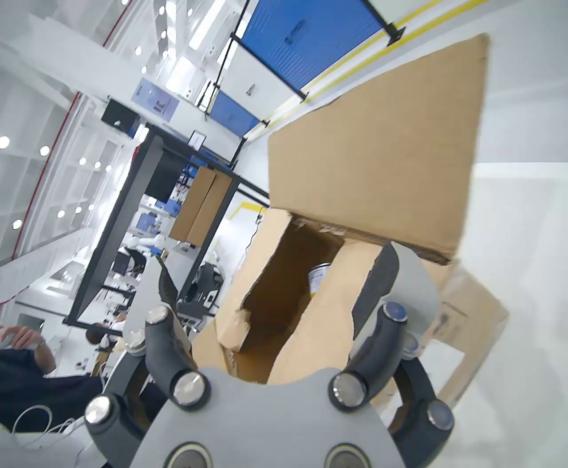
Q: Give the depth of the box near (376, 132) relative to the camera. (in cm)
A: 17.4 cm
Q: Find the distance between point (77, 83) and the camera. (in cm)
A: 261.4 cm
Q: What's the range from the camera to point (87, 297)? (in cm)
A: 74.1 cm
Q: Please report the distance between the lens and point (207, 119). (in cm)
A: 322.2 cm
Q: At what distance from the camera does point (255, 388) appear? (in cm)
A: 5.7 cm
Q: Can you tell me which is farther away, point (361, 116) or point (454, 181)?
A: point (361, 116)
